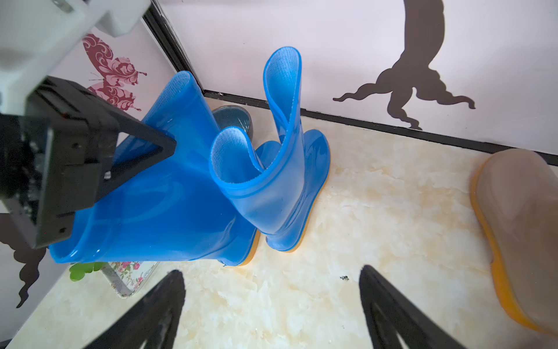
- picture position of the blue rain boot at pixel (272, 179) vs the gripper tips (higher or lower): Higher
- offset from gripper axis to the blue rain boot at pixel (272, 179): Left 0.1 cm, then up 2.6 cm
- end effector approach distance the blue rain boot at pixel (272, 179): 4.4 cm
